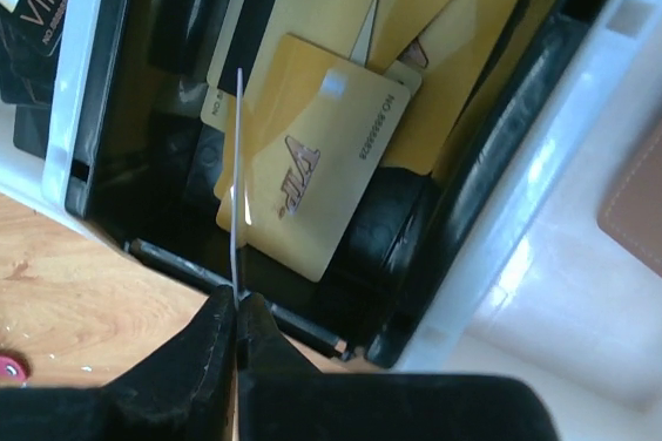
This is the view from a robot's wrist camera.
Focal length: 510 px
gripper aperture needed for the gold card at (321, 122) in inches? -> About 2.2 inches
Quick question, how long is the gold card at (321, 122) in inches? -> About 3.3 inches
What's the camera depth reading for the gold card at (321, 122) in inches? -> About 7.5 inches
